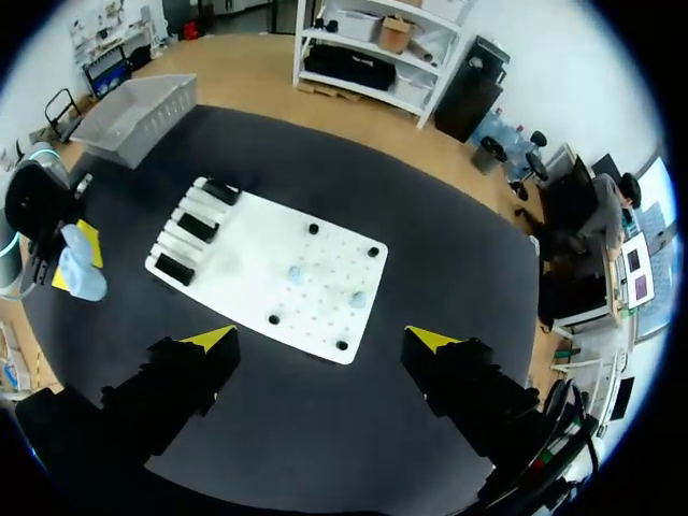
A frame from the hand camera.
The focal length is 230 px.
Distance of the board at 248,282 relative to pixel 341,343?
around 0.127 m

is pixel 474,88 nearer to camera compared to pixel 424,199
no

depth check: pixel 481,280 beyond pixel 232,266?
yes

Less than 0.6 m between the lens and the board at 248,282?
yes

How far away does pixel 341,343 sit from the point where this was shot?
around 0.237 m

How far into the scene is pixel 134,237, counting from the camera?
around 0.251 m

